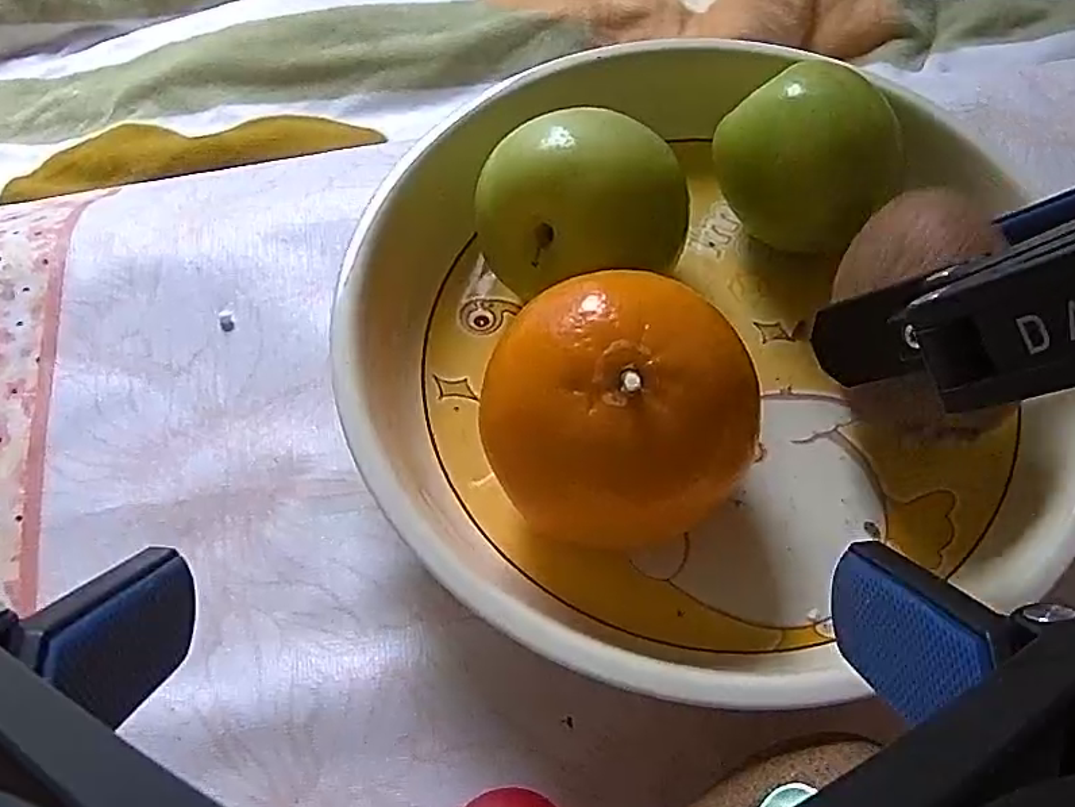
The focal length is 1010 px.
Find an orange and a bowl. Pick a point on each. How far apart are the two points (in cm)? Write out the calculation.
Orange: at (620, 392), depth ≈ 20.1 cm
Bowl: at (711, 618), depth ≈ 22.3 cm
Gap in the image plane ≈ 5.9 cm
Depth gap = 22.3 - 20.1 = 2.2 cm
Straight-line distance = √(gap in the image plane² + depth gap²) = √(5.9² + 2.2²) = 6.3 cm
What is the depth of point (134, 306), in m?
0.292
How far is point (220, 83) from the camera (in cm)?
61.9
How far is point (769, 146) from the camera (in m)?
0.257
